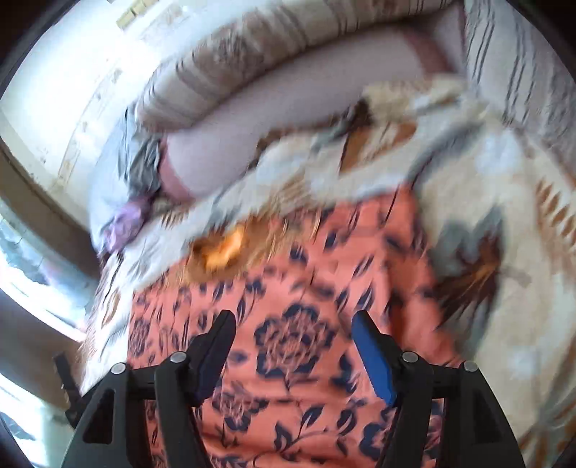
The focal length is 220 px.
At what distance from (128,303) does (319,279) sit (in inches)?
18.57

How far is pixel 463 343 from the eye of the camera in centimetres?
12.2

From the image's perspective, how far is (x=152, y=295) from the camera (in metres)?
0.334

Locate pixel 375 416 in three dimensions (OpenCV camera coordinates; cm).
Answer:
(6.2, 12.1, 12.3)

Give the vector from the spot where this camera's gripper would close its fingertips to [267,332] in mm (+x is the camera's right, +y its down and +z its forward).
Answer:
(-24, 38, 71)

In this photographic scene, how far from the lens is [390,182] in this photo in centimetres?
24.4

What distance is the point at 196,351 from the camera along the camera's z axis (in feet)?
0.247

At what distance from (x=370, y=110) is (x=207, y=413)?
0.484 m

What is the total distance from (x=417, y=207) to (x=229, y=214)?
11.85 inches

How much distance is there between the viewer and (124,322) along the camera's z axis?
1.261ft

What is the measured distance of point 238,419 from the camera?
16.8 cm

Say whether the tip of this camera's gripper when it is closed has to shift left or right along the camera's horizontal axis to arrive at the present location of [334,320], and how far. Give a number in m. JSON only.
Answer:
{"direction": "right", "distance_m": 0.035}

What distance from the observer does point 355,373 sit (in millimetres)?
146

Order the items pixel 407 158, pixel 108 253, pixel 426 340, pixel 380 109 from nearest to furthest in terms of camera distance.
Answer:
1. pixel 426 340
2. pixel 407 158
3. pixel 380 109
4. pixel 108 253

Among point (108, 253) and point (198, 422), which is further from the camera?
point (108, 253)

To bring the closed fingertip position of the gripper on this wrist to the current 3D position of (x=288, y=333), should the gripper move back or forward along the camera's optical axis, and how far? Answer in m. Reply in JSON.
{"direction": "forward", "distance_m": 0.060}

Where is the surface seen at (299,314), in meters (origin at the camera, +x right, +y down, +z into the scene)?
(0.007, 0.055, 0.196)

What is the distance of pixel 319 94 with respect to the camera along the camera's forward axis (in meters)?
0.338

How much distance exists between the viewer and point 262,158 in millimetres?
426

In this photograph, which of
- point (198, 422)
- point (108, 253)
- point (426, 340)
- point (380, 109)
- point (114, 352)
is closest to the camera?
point (426, 340)

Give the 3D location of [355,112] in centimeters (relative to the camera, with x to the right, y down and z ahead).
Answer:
(10.5, -23.3, 30.0)

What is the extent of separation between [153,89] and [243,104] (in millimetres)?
191

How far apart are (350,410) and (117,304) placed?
60.5 centimetres

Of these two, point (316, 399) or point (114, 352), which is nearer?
point (316, 399)

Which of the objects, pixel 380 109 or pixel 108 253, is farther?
pixel 108 253

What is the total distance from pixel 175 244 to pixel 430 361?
48.3 centimetres

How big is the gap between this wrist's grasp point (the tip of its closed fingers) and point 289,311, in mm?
74
